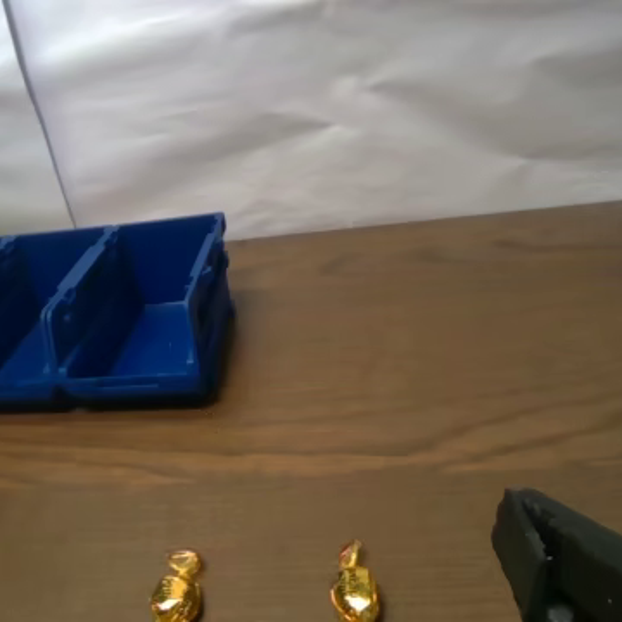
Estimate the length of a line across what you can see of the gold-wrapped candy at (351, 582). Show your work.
Physical size: about 1.8 cm
Edges: (332, 586), (373, 579)
Size in pixels = sqrt((373 - 332)^2 + (586 - 579)^2) = 42 px
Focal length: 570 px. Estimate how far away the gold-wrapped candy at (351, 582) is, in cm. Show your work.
Depth = focal length * physical size / size in pixels = 570 * 1.8 / 42 = 24.4 cm
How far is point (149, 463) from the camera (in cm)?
34.9
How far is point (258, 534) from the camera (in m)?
0.29
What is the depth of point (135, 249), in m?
0.49
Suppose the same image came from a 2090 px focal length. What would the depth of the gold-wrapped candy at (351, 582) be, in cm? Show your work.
Depth = focal length * physical size / size in pixels = 2090 * 1.8 / 42 = 89.6 cm
